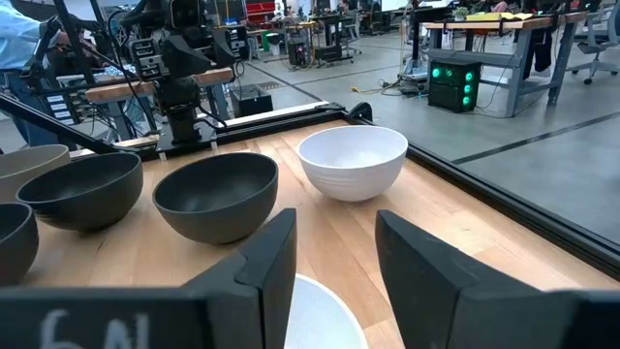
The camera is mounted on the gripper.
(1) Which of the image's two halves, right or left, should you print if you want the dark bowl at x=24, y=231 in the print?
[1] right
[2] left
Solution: [2]
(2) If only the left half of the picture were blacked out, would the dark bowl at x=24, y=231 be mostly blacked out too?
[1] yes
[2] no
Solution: [1]
